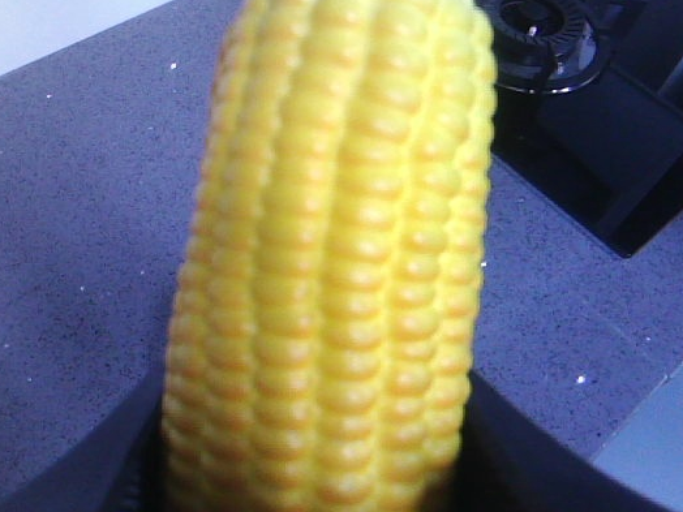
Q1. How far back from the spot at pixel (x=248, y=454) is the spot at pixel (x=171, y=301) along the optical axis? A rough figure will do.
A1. 42 centimetres

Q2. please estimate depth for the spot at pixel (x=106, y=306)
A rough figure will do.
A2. 50 centimetres

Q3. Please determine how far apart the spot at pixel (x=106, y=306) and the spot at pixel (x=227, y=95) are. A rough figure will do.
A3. 45 centimetres

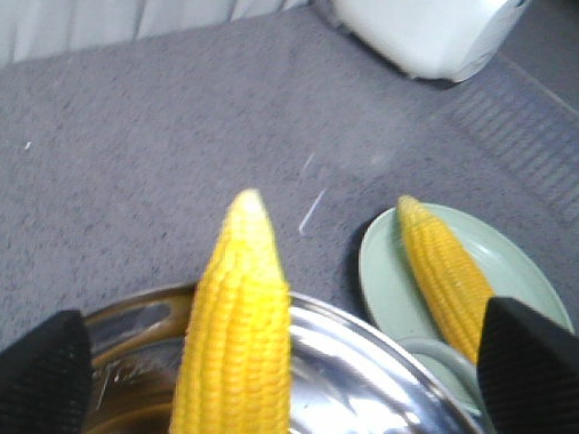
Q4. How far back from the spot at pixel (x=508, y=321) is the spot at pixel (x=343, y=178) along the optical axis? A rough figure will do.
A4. 43 centimetres

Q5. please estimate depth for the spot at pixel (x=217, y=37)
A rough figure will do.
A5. 60 centimetres

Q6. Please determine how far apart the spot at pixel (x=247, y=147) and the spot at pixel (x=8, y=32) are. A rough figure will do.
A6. 21 centimetres

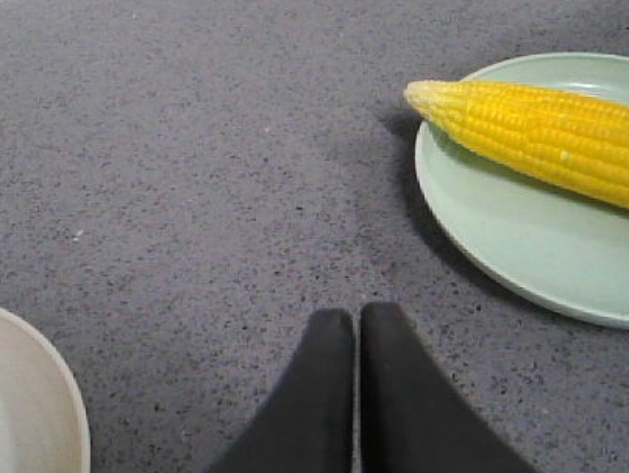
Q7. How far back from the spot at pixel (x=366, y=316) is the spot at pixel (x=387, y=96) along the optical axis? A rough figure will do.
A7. 35 centimetres

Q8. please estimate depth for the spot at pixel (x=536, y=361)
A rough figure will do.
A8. 33 centimetres

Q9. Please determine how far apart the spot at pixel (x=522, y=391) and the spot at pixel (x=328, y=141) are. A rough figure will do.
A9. 18 centimetres

